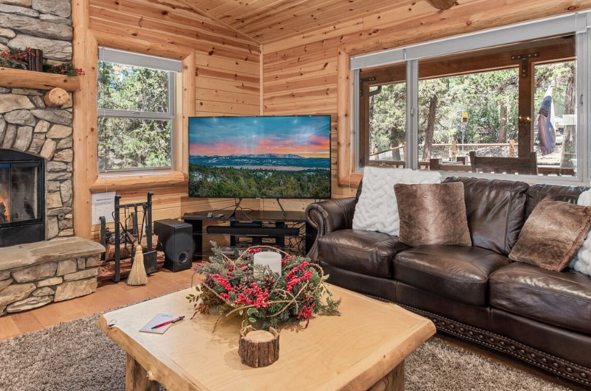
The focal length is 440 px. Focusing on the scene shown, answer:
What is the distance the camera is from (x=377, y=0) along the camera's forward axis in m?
3.97

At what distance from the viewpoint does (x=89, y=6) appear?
364cm

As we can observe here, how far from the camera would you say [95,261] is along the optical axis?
3.25 metres

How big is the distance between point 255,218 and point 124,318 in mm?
2394

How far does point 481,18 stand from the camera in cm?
353

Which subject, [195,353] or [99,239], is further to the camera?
[99,239]

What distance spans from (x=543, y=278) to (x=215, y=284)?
1.57 m

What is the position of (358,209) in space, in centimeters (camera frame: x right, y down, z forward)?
(48, 11, 342)

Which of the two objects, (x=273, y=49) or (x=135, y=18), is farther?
(x=273, y=49)

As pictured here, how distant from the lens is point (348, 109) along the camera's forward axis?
14.7ft

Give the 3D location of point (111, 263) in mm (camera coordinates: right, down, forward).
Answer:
(-1555, 577, 3556)

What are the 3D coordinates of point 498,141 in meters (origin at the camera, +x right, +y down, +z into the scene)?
(1.62, -0.43, 3.66)

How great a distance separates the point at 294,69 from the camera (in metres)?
4.86

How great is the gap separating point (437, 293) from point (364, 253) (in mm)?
545

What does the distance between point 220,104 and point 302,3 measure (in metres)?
1.32

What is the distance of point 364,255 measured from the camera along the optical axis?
9.47ft

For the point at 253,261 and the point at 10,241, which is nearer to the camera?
the point at 253,261

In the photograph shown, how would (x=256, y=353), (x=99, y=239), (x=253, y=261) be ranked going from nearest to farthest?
(x=256, y=353), (x=253, y=261), (x=99, y=239)

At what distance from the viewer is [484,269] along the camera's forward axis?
241cm

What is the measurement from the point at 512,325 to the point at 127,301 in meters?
2.45

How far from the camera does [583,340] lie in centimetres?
202

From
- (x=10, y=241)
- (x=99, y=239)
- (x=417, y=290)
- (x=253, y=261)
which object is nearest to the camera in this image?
(x=253, y=261)

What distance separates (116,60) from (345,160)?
238 centimetres
